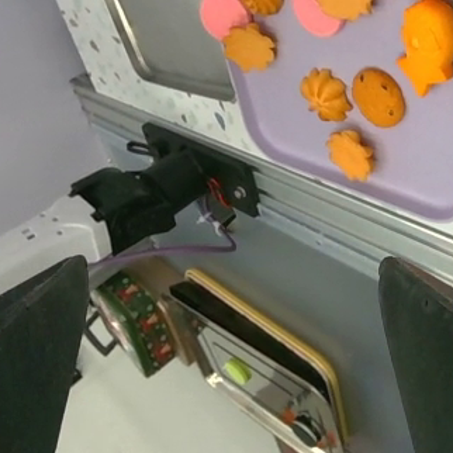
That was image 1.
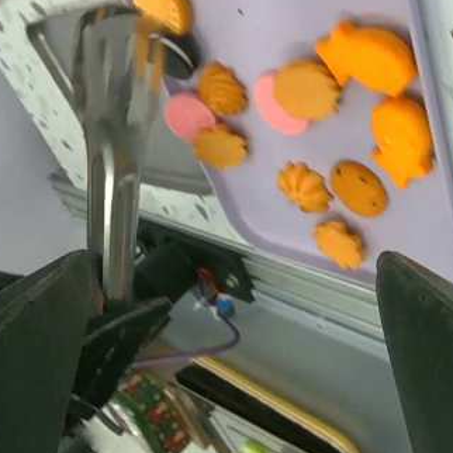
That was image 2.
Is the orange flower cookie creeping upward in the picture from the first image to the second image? no
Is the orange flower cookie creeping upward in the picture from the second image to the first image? yes
